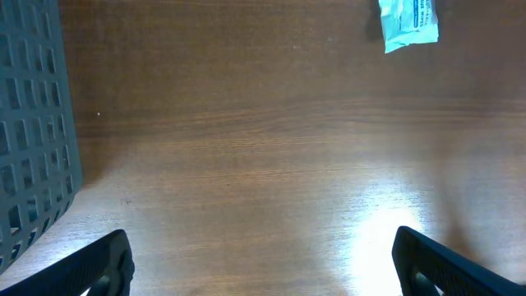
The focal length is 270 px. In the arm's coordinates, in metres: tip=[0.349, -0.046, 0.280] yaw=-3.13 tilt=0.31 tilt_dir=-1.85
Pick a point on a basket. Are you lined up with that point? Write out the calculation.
Basket: at (34, 123)
Spot straight below the gripper: (244, 140)
Offset right in the picture ≈ -0.216 m
Offset up in the picture ≈ 0.029 m
Picture right, in the arm's axes = (cos(yaw), sin(yaw)) = (cos(-3.13), sin(-3.13)) = (-1.000, -0.012)
Picture up, in the arm's axes = (-sin(yaw), cos(yaw)) = (0.012, -1.000)
Move = offset right × picture right + offset up × picture up = -0.216 × (-1.000, -0.012) + 0.029 × (0.012, -1.000) = (0.216, -0.026) m
Goal = tip + move = (0.349, -0.046) + (0.216, -0.026) = (0.565, -0.072) m
Distance to move = √(0.216² + (-0.026)²) = 0.218 m
Lined up (within 0.02 m)? 0.218 ≥ 0.02, so no
